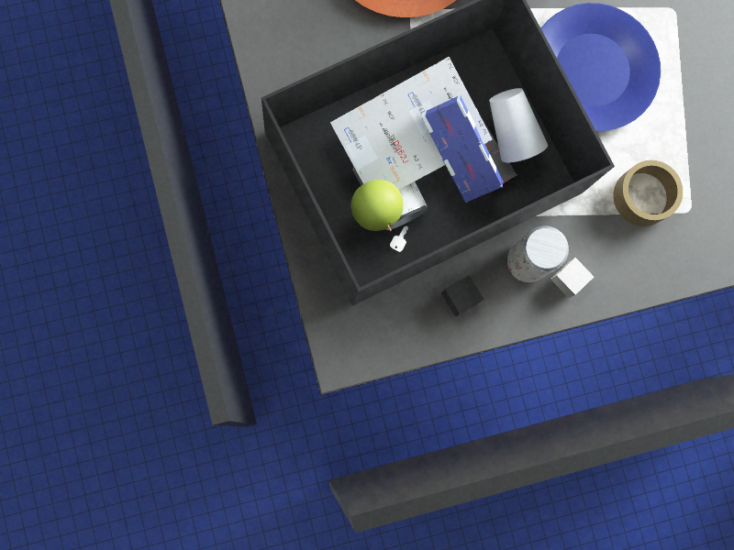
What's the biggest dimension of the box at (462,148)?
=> around 0.15 meters
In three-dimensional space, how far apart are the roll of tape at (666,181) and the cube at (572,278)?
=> around 0.22 meters
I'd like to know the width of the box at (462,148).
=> around 0.06 meters
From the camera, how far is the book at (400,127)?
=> around 1.50 meters
